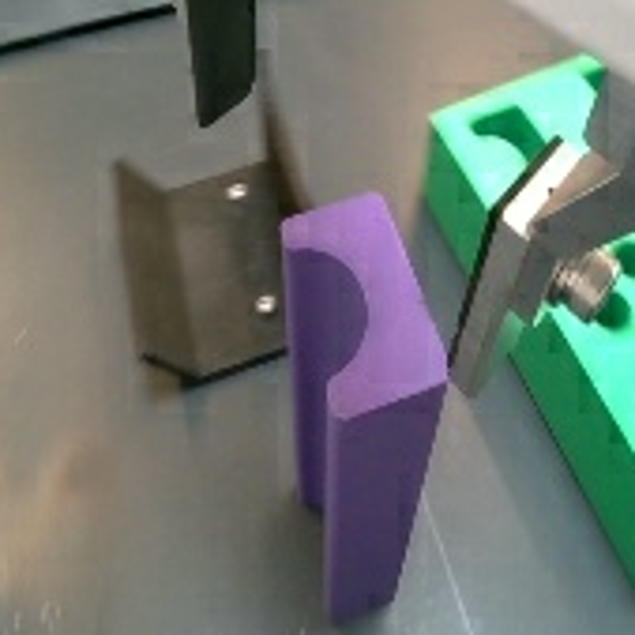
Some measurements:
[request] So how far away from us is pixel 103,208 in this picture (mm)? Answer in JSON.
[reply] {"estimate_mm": 404}
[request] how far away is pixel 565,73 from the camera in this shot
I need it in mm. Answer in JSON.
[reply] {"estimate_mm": 391}
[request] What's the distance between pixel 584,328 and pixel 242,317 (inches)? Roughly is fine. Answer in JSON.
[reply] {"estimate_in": 7}
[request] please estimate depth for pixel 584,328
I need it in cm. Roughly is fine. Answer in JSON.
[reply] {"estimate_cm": 30}
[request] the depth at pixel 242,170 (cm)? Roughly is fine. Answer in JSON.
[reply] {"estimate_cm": 41}
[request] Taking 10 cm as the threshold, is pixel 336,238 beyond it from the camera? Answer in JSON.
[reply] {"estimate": true}
